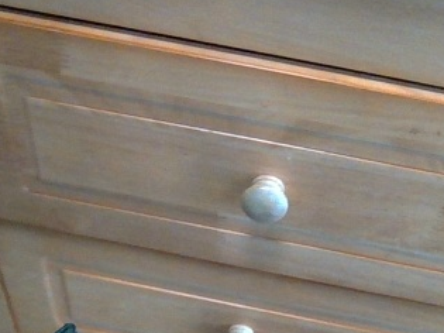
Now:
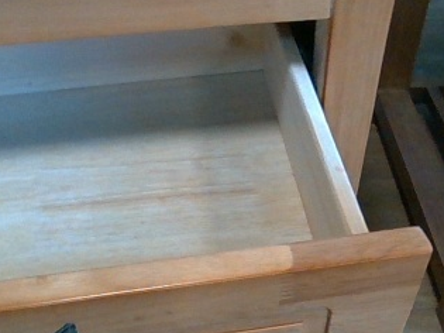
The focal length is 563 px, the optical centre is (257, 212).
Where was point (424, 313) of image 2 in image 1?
out of view
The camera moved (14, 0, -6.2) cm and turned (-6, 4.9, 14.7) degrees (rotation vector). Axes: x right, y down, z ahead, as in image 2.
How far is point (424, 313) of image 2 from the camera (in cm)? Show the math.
In image 1: out of view, so can't triangulate
Depth by eye ≈ 66.7 cm
